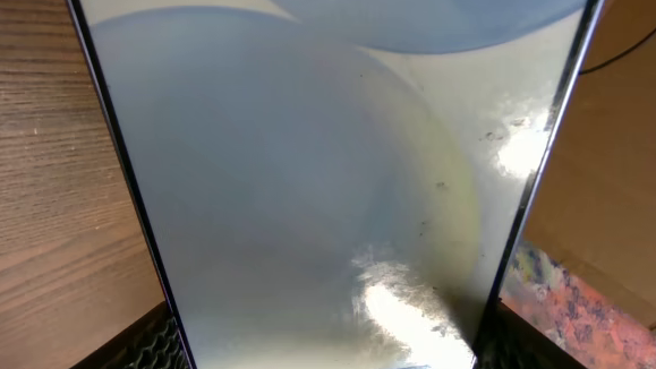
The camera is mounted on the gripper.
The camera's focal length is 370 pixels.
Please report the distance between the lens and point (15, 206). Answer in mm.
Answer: 192
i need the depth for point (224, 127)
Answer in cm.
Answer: 6.4
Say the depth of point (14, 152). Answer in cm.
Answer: 17.6
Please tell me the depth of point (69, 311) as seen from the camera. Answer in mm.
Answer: 264
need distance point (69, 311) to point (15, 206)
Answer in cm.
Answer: 11.2
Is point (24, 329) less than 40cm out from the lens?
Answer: yes
